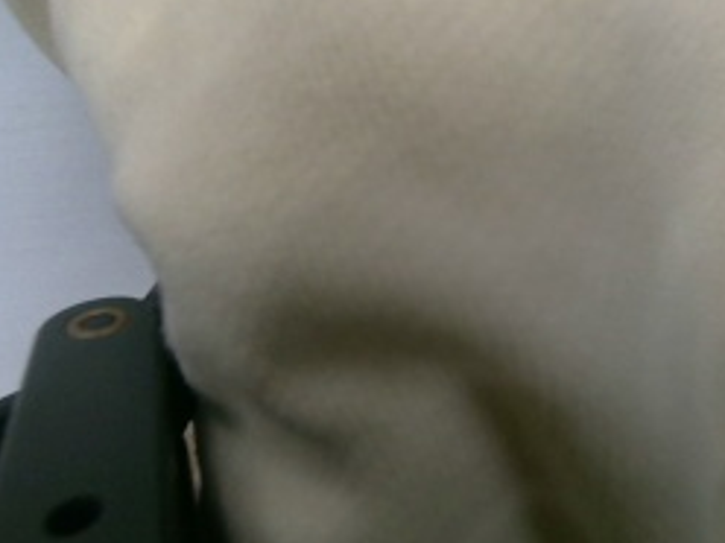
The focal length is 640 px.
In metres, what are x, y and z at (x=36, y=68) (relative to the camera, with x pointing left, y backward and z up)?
(0.061, -0.125, 0.038)

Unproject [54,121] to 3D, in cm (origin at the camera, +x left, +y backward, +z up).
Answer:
(5.7, -12.4, 2.8)

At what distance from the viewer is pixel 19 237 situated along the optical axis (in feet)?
0.394

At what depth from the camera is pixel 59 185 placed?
12.2 centimetres

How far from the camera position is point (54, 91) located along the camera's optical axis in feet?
0.408

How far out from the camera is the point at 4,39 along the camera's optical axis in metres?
0.126

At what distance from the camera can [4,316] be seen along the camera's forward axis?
4.63 inches

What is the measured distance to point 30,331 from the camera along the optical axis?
0.385 ft

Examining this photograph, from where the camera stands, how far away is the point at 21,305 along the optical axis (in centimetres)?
11.8

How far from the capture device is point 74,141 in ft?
0.404

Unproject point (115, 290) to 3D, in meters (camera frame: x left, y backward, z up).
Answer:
(0.044, -0.119, -0.003)

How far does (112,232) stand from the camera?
121 mm
